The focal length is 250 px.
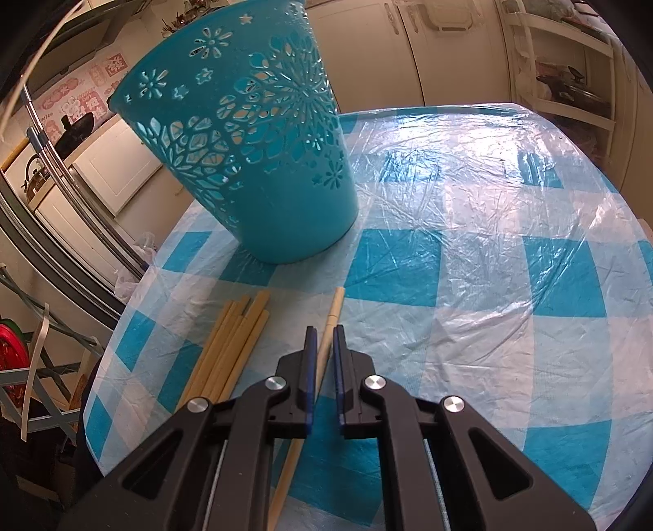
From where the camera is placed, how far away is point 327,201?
15.1 cm

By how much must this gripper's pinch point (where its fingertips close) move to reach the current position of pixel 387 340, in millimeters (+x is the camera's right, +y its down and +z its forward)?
(29, -3, -9)

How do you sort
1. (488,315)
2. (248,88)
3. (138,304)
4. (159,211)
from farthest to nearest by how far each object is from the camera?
1. (159,211)
2. (138,304)
3. (488,315)
4. (248,88)

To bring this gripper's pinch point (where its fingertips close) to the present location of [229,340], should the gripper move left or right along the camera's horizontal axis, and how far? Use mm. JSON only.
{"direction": "left", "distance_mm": 64}

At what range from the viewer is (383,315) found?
0.426ft

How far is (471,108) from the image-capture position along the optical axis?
230mm

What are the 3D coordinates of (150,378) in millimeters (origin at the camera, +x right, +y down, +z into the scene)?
(-144, 85, 155)

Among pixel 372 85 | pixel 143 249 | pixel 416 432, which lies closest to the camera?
pixel 416 432

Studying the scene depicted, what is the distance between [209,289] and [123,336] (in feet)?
0.439

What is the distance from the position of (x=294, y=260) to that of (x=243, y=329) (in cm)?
5.9

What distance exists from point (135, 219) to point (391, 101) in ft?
3.987

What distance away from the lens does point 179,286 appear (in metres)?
0.211

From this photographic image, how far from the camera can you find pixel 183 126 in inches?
3.42

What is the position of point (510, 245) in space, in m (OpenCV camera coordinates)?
(0.113, -0.017, 0.123)

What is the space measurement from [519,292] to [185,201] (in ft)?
4.488

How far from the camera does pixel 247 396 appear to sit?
0.231ft

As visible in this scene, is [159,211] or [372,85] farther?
[159,211]

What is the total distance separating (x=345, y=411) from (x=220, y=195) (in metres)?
0.121

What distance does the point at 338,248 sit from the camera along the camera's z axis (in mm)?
171

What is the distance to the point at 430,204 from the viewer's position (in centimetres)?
16.5

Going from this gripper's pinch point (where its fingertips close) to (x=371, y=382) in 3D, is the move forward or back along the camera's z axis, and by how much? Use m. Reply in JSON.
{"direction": "back", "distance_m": 0.052}

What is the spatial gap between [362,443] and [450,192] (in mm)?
173

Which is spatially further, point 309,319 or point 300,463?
point 309,319

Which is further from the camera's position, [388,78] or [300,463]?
[388,78]

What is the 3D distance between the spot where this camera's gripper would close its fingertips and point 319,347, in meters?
0.006

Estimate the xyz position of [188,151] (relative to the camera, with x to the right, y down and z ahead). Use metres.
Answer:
(-0.068, -0.060, 0.099)

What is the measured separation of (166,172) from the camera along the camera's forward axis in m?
0.969
